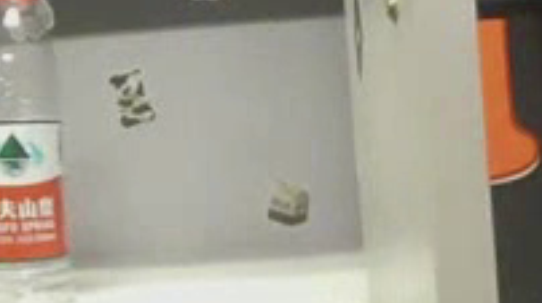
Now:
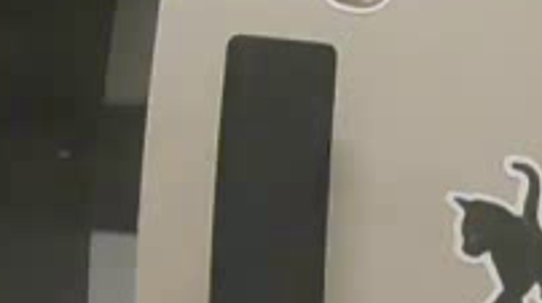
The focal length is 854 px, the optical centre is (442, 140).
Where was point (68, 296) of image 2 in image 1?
out of view
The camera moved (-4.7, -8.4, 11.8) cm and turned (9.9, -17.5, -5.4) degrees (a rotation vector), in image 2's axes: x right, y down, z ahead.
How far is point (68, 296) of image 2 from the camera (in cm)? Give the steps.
In image 1: out of view, so can't triangulate
Estimated depth ~ 65.9 cm
